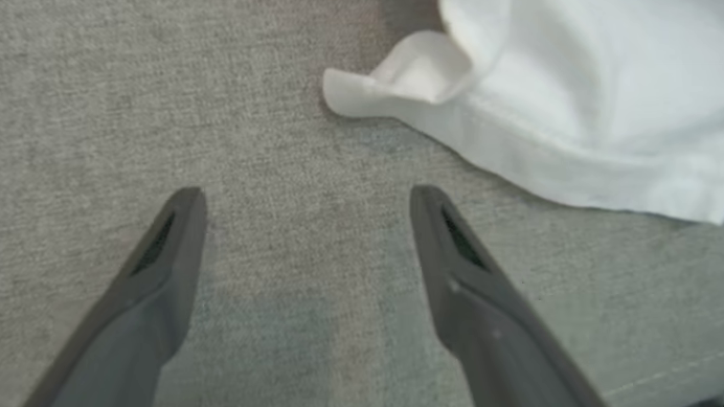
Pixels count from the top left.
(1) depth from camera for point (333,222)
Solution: 122 mm.
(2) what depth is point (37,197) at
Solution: 105 mm.
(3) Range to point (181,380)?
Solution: 113 mm.
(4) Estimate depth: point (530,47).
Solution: 113 mm.
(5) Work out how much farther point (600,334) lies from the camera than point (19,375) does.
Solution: 38 mm.
